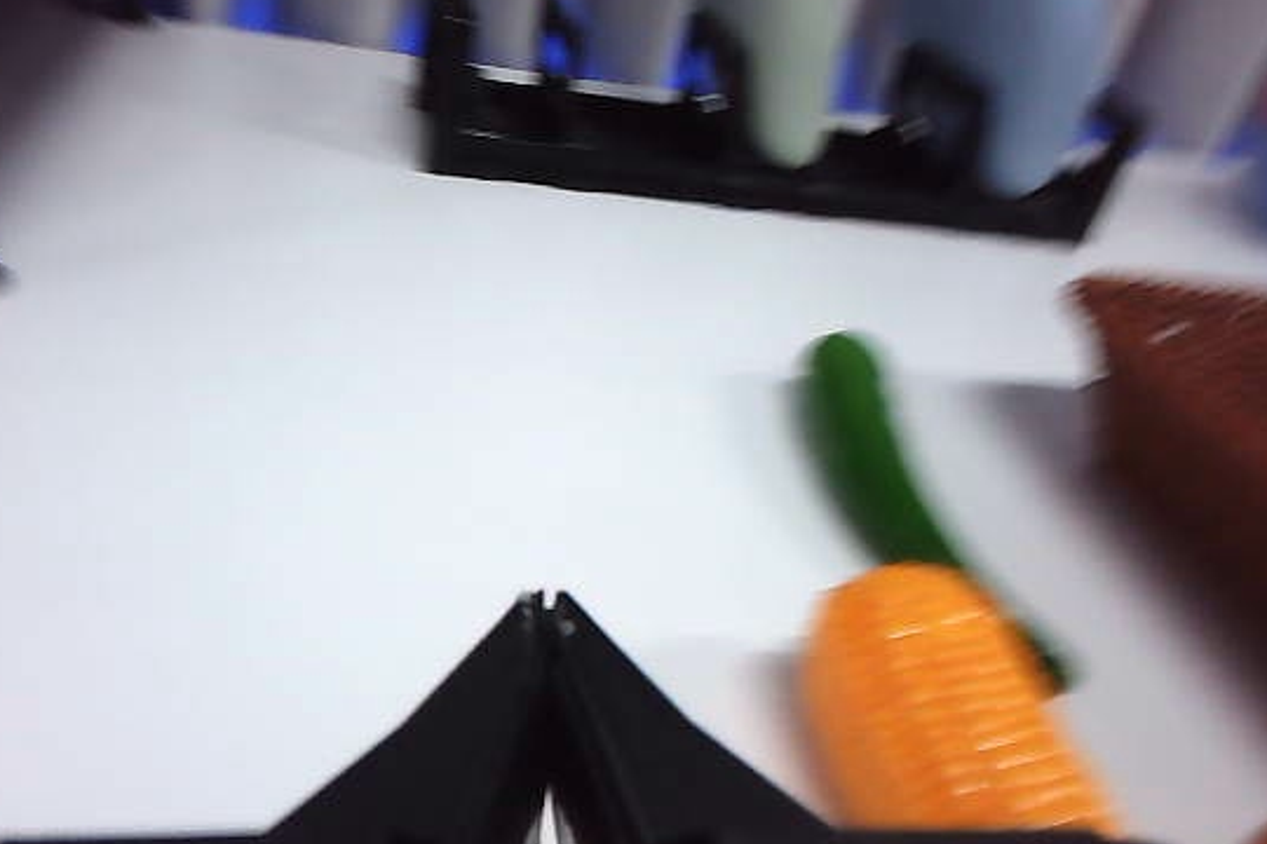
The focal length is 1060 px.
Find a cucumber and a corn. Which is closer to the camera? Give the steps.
Cucumber: pixel (881, 474), depth ~ 35.4 cm
Corn: pixel (951, 704), depth ~ 23.2 cm
Comparison: 23.2 < 35.4
Closer: corn
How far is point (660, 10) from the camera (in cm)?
75.2
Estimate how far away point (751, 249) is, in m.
0.550
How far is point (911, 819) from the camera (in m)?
0.224
